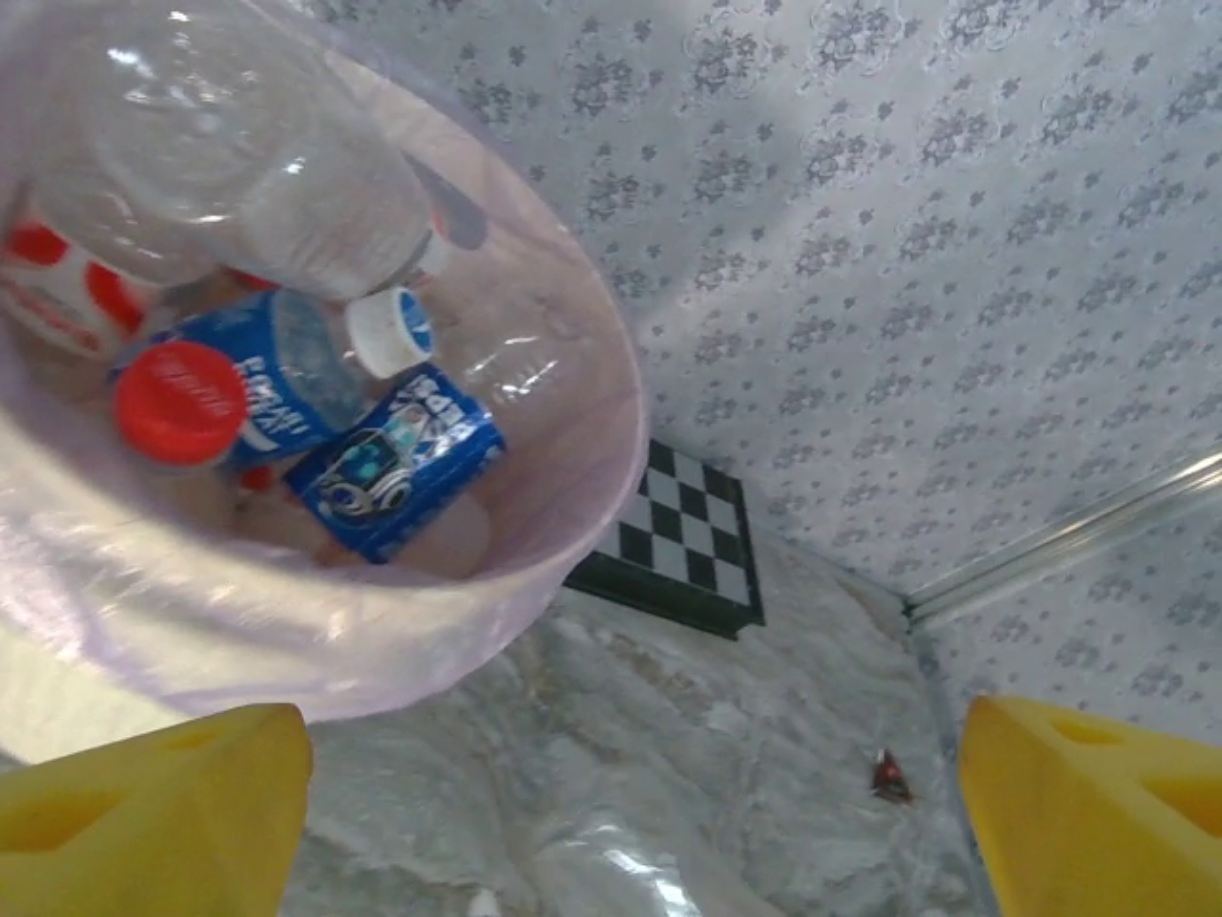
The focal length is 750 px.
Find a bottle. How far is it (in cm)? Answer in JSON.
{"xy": [180, 396], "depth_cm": 18.8}
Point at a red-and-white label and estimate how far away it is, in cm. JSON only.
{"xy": [69, 297], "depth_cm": 28.3}
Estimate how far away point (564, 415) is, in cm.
35.2
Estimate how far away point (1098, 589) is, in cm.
88.7
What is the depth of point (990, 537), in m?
0.95
